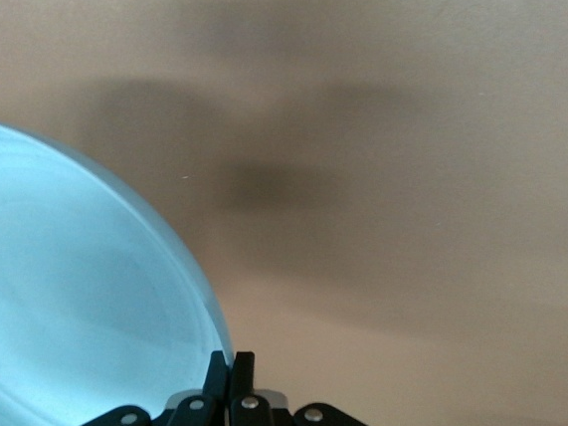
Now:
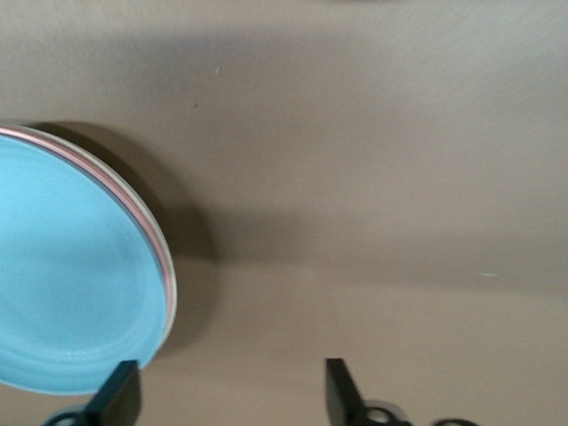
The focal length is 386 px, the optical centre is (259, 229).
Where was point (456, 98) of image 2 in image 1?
[114, 37]
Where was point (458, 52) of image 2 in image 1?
[103, 3]
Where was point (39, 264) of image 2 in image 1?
out of view
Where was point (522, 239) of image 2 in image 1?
[193, 144]
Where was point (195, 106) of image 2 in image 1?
out of view
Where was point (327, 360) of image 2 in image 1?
on the gripper
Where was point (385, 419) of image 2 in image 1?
on the gripper
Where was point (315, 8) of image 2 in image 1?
out of view
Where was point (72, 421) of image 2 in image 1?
on the gripper
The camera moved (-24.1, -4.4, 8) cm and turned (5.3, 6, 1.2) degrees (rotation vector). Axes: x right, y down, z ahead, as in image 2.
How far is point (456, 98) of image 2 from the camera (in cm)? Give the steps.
Match in image 1: (114, 37)
Lens distortion: small
With the camera's turn undone = (114, 37) rotated by (-5.3, -6, -1.2) degrees = (69, 76)
Disparity in x = 69 - 456 = -387 px
Pixels from centre = 69 - 259 = -190 px
Depth = (focal length * move right - pixels from centre * move ahead) / disparity = (386 * (-24.1) - (-190) * 8) / (-387) = (-9302.6 - (-1520)) / (-387) = -7782.6 / (-387) = 20.1 cm
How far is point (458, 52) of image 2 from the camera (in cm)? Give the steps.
Match in image 1: (103, 3)
Lens distortion: small
With the camera's turn undone = (103, 3) rotated by (-5.3, -6, -1.2) degrees = (58, 43)
Disparity in x = 58 - 458 = -400 px
Pixels from centre = 58 - 259 = -201 px
Depth = (focal length * move right - pixels from centre * move ahead) / disparity = (386 * (-24.1) - (-201) * 8) / (-400) = (-9302.6 - (-1608)) / (-400) = -7694.6 / (-400) = 19.2 cm
